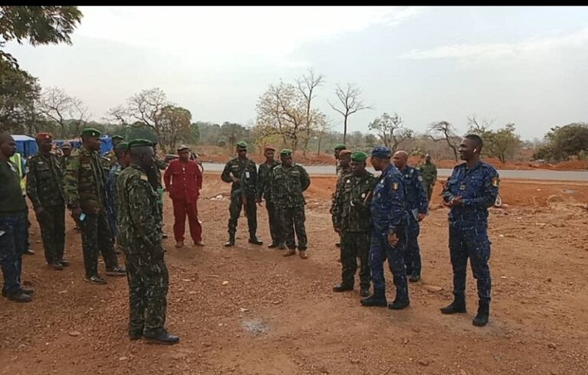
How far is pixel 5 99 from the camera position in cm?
2609

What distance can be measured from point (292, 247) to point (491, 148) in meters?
33.6

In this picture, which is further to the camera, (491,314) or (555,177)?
(555,177)

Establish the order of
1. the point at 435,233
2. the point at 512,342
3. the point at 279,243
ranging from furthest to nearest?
1. the point at 435,233
2. the point at 279,243
3. the point at 512,342

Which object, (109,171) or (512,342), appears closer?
(512,342)

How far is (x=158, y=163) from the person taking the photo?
267 inches

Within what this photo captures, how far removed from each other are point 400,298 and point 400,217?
0.90 metres

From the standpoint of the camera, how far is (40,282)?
5277 mm

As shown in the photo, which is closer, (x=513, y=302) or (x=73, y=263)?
(x=513, y=302)

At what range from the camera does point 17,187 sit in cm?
475

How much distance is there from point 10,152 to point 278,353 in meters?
3.74

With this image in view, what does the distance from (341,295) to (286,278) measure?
3.17ft

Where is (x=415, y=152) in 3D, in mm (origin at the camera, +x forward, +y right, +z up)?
(31859, 9218, 2646)

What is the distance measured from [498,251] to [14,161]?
9306 mm

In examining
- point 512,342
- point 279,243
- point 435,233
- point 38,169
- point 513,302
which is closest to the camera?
point 512,342

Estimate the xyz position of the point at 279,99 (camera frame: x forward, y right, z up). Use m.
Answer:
(32.56, -1.16, 6.87)

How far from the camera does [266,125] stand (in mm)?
32875

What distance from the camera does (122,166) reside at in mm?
5762

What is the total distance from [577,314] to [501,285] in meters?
0.99

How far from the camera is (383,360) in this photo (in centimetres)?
347

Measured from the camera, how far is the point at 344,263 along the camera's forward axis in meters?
5.09

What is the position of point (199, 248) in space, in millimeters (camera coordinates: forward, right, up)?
(7160, -1614, -1039)

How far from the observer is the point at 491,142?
117 ft
